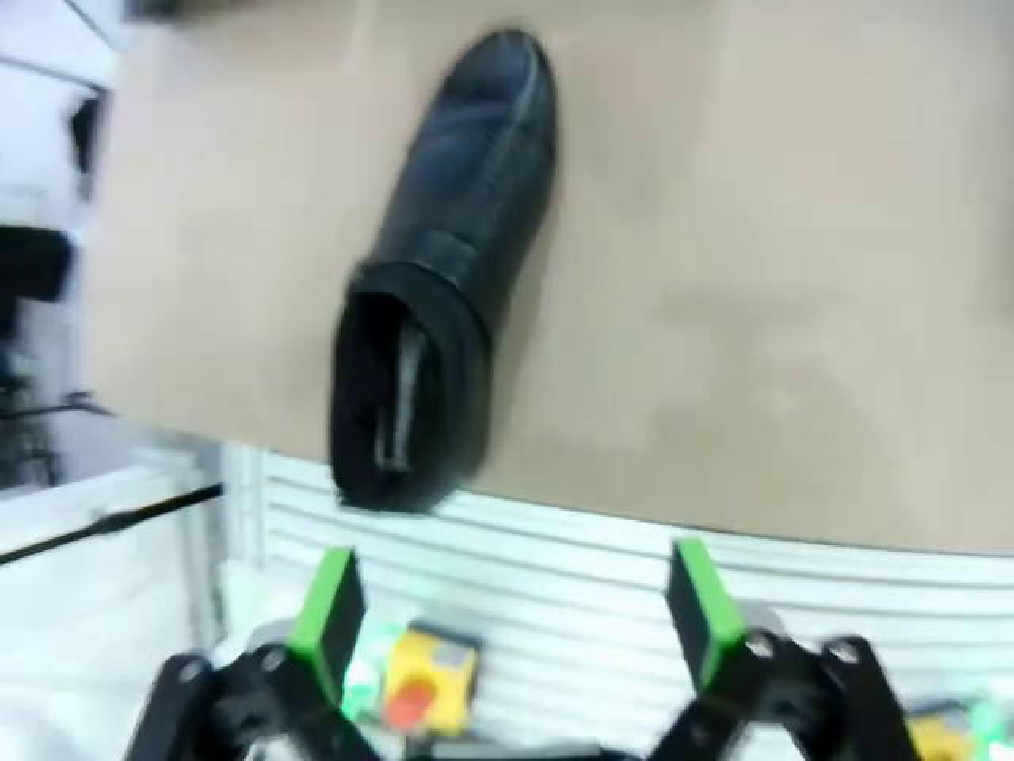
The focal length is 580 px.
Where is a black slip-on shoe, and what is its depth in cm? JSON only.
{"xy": [428, 297], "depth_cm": 23.8}
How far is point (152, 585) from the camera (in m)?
1.496
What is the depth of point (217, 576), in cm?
162.8
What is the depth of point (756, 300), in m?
0.285
